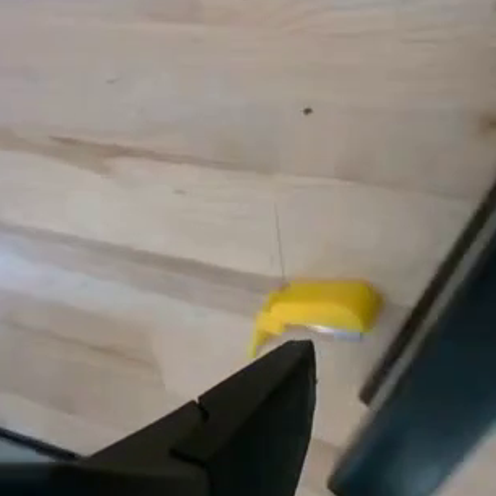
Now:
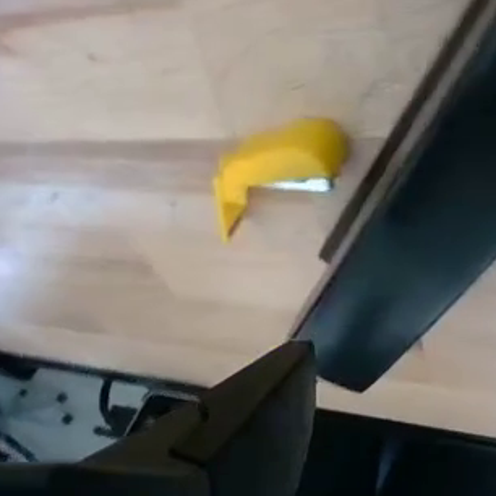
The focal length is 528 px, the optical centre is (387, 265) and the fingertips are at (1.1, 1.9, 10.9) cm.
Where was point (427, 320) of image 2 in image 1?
[445, 469]
